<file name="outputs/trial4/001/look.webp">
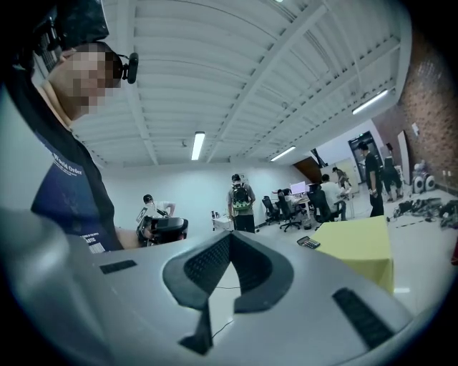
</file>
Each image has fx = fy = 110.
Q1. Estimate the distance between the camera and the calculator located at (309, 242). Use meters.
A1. Maybe 0.62 meters.

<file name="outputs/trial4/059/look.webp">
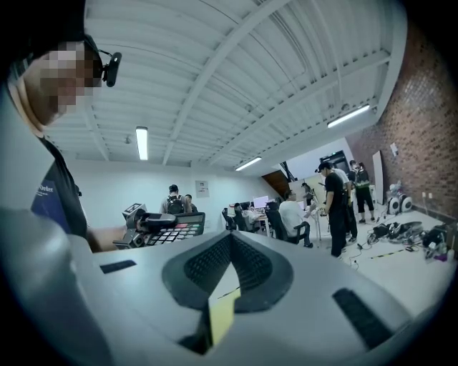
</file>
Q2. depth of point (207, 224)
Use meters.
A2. 3.37 meters from the camera.

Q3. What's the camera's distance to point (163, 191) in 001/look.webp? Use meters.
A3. Depth: 3.02 meters.

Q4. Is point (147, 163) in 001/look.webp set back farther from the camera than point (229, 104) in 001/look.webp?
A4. Yes

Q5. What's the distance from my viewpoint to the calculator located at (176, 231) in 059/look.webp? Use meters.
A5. About 0.23 meters.

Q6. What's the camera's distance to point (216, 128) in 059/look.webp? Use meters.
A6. Point (216, 128) in 059/look.webp sits about 2.29 meters away.

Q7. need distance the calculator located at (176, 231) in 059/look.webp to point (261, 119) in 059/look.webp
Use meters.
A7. Just about 2.50 meters.

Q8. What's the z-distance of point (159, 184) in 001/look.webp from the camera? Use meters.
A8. Maybe 3.03 meters.

